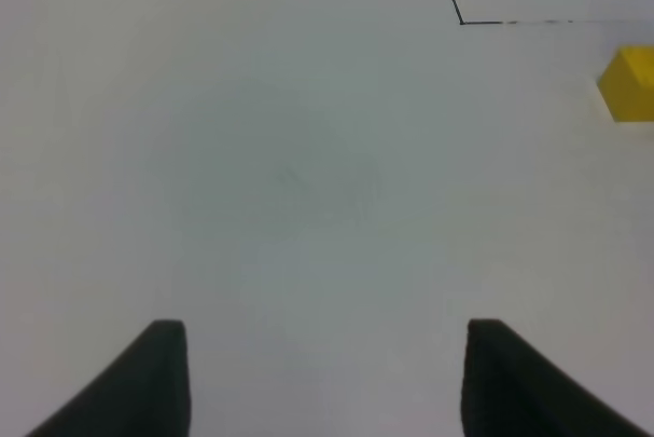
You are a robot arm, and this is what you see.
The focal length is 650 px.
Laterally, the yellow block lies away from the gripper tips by 0.221m to the right.
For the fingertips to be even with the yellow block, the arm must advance 0.358m.
